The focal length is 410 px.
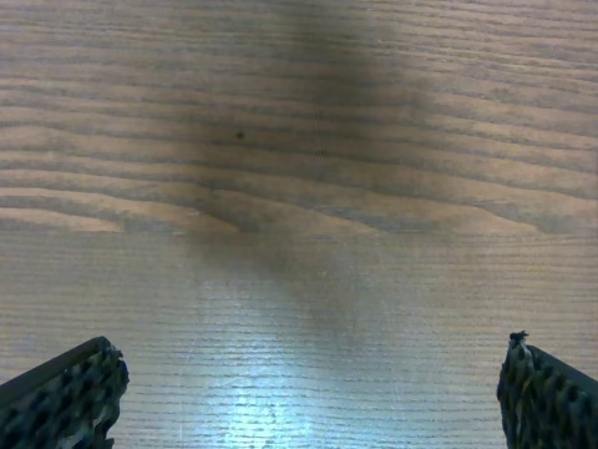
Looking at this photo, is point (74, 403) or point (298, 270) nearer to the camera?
point (74, 403)

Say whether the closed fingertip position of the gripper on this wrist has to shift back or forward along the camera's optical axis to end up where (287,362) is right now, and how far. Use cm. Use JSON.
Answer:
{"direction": "forward", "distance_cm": 11.4}

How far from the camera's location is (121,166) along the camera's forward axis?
8.60 inches

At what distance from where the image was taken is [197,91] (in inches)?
8.73

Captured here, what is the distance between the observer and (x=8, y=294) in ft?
0.698

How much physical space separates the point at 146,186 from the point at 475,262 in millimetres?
180

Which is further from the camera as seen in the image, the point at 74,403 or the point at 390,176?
the point at 390,176

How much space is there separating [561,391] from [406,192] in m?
0.150

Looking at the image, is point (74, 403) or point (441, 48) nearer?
point (74, 403)

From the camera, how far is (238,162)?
218 millimetres

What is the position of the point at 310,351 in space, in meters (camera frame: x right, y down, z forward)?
(0.006, 0.066, 0.210)

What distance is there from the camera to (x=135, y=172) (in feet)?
0.715

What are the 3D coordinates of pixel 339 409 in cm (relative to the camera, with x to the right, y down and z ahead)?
(2.1, 9.5, 20.7)

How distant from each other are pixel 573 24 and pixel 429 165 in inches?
4.77

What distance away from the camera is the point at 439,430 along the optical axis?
0.675 feet

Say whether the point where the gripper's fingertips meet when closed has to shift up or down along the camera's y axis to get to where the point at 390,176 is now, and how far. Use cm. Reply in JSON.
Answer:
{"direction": "up", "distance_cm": 6.0}

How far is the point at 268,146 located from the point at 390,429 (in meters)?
0.161

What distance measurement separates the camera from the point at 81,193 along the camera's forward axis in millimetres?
217

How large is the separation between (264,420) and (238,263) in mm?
81

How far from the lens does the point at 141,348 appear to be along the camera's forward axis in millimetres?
210

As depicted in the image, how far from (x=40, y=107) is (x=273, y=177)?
13.1 cm

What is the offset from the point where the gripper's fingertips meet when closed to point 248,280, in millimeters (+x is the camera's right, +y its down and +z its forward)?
(-29, -5, 118)

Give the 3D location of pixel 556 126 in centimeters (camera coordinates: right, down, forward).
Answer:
(14.5, -5.5, 21.9)

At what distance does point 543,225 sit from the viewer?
0.704ft

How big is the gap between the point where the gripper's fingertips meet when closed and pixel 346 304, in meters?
0.119
